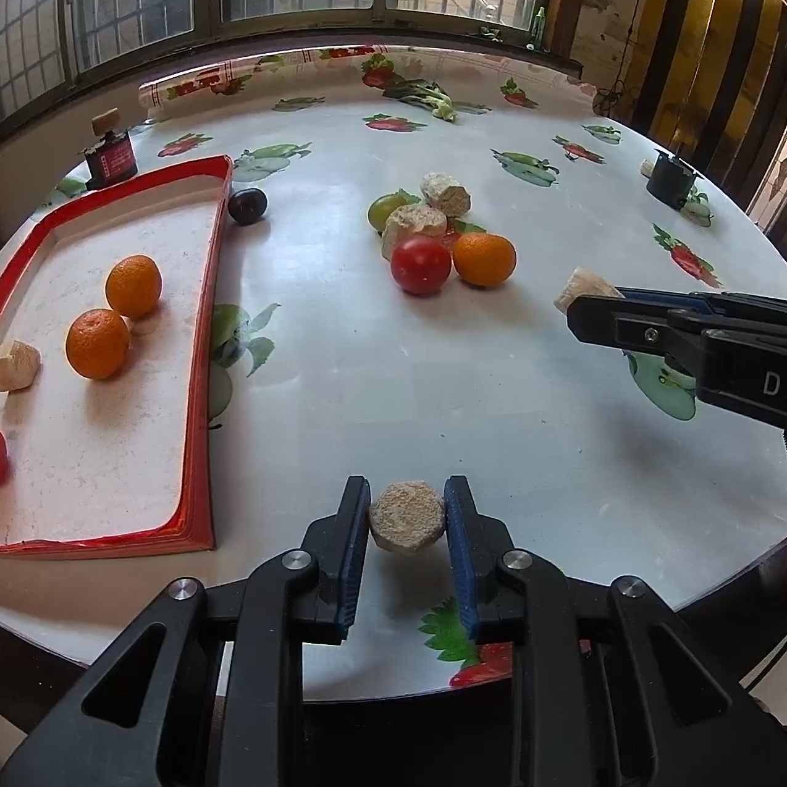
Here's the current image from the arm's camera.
Sorting detections by x ascending, would the red-rimmed tray located at 110,459 come after or before an object sitting exactly at the image centre?
before

Is a small leftward camera yaw a good way to centre the red-rimmed tray located at 110,459?
yes

Suppose scene points in front of the lens get negative z values. Which object's z is the maximum of the two, the beige chunk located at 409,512 or the red tomato located at 419,261?
the beige chunk

